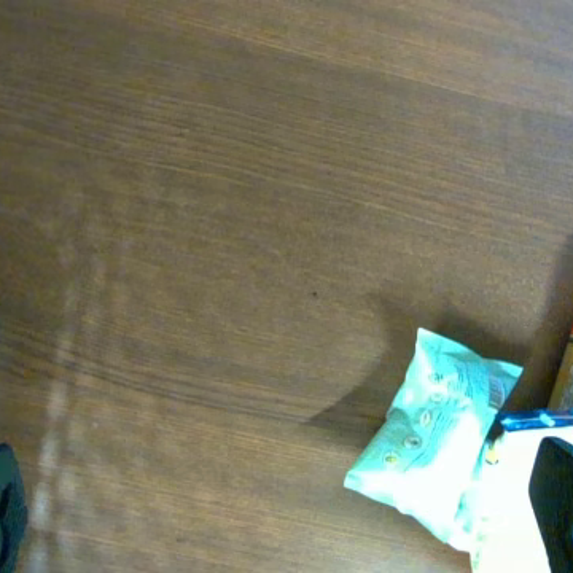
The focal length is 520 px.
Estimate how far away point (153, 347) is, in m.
0.371
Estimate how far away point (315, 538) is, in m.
0.371
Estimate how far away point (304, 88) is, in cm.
38.6
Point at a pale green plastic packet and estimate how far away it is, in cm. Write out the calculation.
Position in the image: (411, 471)
Edge pixels: (406, 512), (470, 351)
Apparent span = sqrt((470 - 406)**2 + (512 - 351)**2) = 173 px
Physical span ~ 11.5 cm
Depth = focal length * physical span / apparent span = 520 * 11.5 / 173 = 34.6 cm
